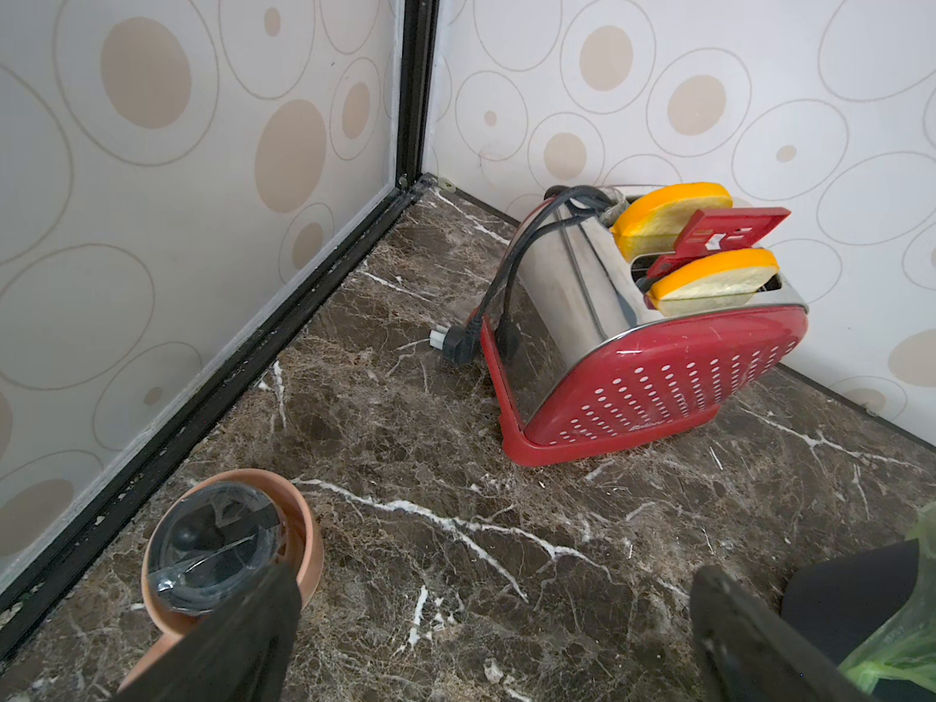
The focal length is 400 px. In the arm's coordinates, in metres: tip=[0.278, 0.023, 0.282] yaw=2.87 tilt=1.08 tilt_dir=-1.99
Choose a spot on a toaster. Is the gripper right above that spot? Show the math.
Toaster: at (608, 373)
Where the gripper would land: (399, 630)
Error right in the image ≈ 0.116 m
Error up in the image ≈ 0.139 m
Image right, in the arm's axes = (cos(yaw), sin(yaw)) = (cos(2.87), sin(2.87)) = (-0.963, 0.268)
Image up, in the arm's axes = (-sin(yaw), cos(yaw)) = (-0.268, -0.963)
Move = error right · image right + error up · image up = 0.116 · (-0.963, 0.268) + 0.139 · (-0.268, -0.963) = (-0.149, -0.103) m
New position = tip + move = (0.278, 0.023) + (-0.149, -0.103) = (0.129, -0.080) m
Distance to move = √((-0.149)² + (-0.103)²) = 0.181 m
Lined up (within 0.02 m)? 0.181 ≥ 0.02, so no
